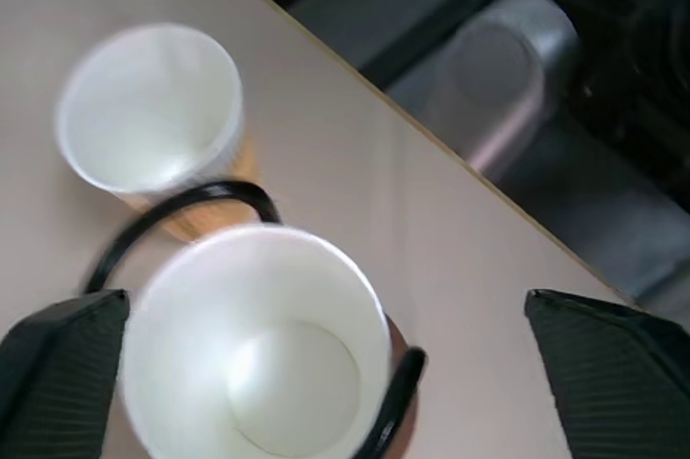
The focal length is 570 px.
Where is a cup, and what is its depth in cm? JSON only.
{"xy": [150, 122], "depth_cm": 25.2}
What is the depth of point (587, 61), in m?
0.39
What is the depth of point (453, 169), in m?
0.28
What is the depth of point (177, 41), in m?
0.23
